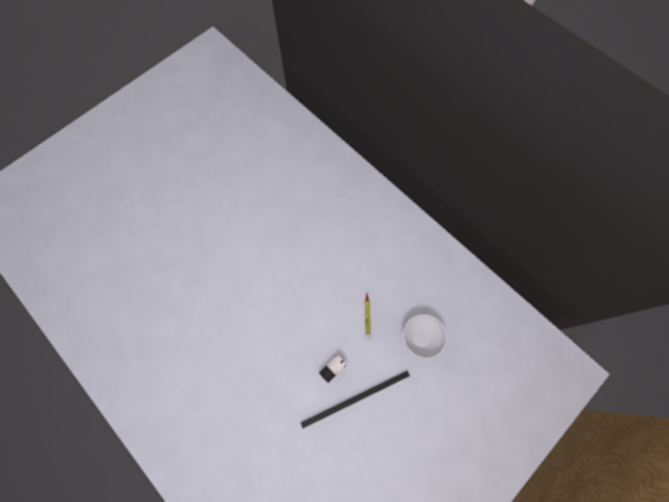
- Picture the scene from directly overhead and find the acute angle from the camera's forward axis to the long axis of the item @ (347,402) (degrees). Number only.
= 66
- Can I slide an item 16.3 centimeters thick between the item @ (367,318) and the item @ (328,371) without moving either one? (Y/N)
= N
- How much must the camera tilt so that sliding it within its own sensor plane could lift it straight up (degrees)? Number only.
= 71
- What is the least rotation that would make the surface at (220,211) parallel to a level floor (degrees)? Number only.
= 0
